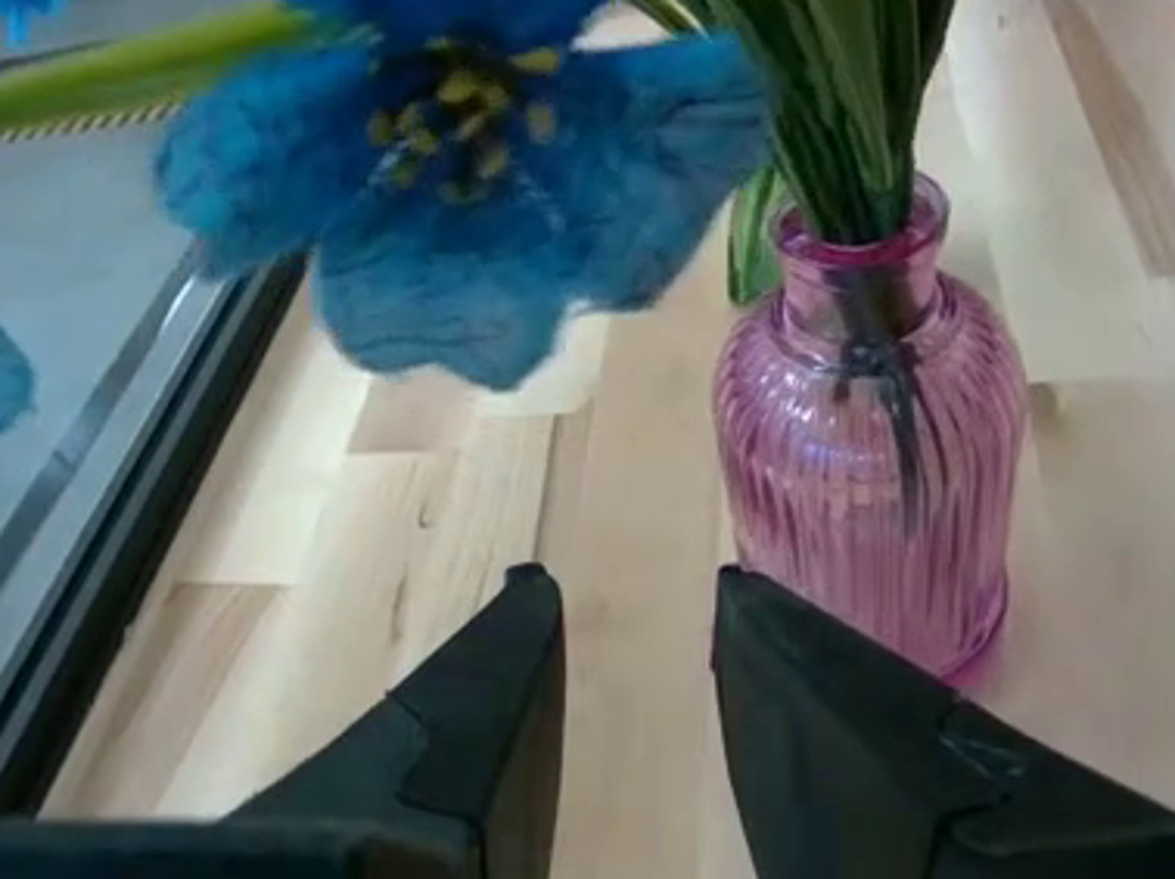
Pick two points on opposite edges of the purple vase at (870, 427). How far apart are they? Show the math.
Physical size ~ 5.8 cm
Edges: (719, 427), (1021, 427)
Size in the image = 1021 - 719 = 302 px
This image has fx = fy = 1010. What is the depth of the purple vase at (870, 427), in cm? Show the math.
Distance from the camera = focal length * physical size / size in the image = 1010 * 5.8 / 302 = 19.4 cm
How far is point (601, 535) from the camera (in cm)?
29.9
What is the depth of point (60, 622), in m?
0.303
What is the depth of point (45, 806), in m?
0.280
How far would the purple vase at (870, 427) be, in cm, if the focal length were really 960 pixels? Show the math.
Distance from the camera = focal length * physical size / size in the image = 960 * 5.8 / 302 = 18.4 cm
